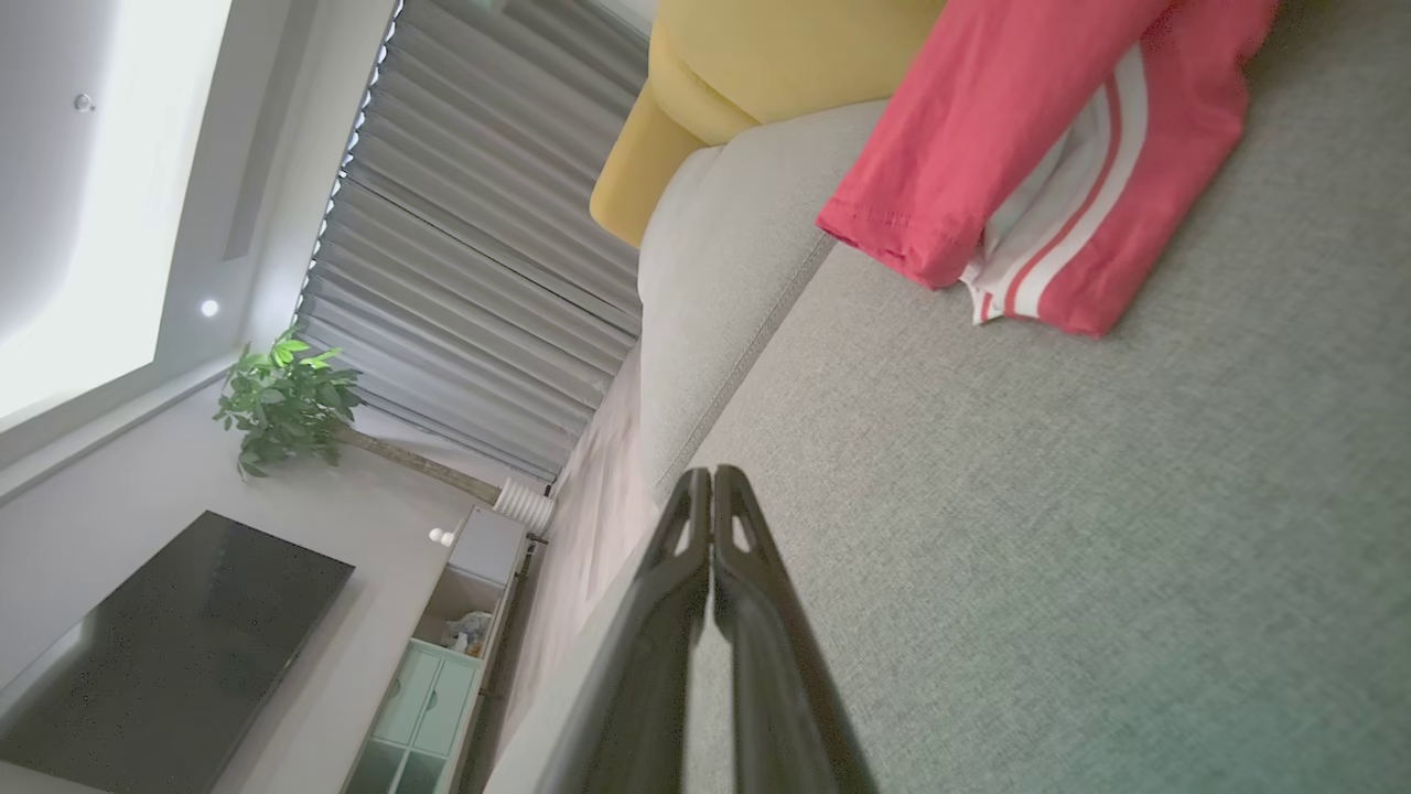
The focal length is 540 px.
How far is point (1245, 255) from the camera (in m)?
0.14
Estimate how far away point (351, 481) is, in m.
3.15
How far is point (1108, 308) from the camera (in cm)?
15.6
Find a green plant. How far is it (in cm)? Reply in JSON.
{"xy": [288, 398], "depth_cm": 278.9}
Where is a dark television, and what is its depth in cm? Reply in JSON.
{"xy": [165, 652], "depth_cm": 191.9}
